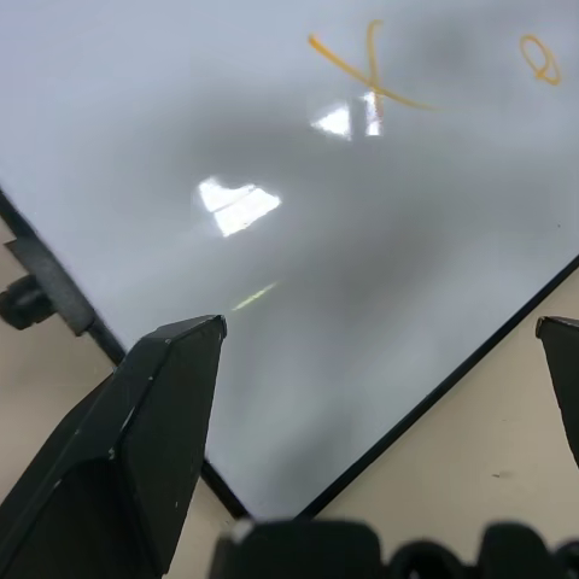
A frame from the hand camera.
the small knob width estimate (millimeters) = 13
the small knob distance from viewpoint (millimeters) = 128
